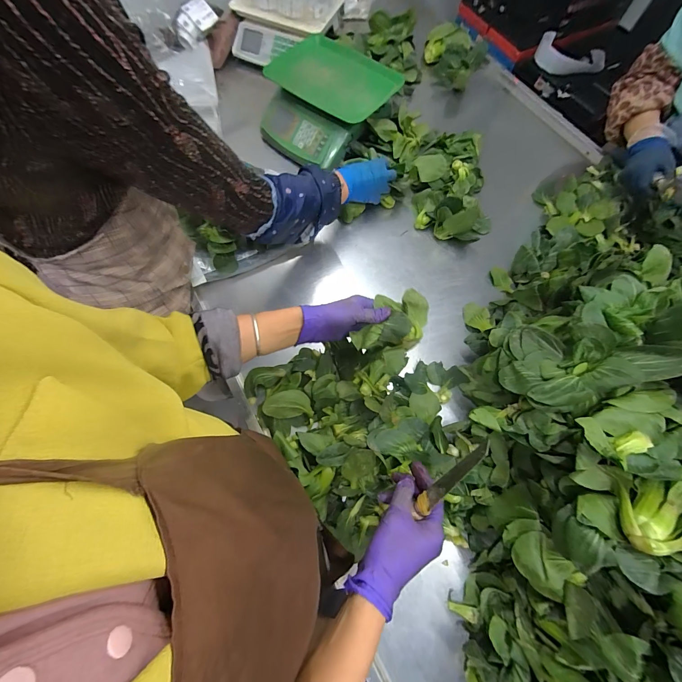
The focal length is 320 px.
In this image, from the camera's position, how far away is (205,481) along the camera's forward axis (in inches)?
8.51

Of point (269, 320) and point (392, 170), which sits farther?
point (392, 170)

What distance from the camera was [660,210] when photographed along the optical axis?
63.5 centimetres

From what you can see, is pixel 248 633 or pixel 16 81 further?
pixel 16 81

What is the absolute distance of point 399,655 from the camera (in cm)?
46.0

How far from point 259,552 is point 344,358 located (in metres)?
0.386

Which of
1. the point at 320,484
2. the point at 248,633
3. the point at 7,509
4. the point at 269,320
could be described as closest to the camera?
the point at 7,509

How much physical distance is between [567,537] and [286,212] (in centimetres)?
57.1

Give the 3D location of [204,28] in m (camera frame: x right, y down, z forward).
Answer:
(-0.360, -0.827, 0.837)

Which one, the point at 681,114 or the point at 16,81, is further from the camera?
the point at 681,114

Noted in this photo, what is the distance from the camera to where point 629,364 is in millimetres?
386

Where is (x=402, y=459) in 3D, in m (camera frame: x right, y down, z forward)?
(0.100, 0.193, 0.513)

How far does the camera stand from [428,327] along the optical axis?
25.56 inches

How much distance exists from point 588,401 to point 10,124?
2.204 feet

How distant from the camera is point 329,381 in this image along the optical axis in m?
0.570

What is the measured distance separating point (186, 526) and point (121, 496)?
39 millimetres

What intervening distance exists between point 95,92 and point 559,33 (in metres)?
1.800

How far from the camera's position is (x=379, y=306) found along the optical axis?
1.645 ft

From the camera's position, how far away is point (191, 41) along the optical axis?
0.833m

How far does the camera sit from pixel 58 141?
299mm

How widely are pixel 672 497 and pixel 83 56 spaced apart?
2.240 ft

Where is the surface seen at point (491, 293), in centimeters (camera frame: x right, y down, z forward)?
(32.7, -10.2, 68.5)

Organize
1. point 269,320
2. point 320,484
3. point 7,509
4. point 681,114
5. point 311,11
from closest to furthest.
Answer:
1. point 7,509
2. point 269,320
3. point 320,484
4. point 681,114
5. point 311,11
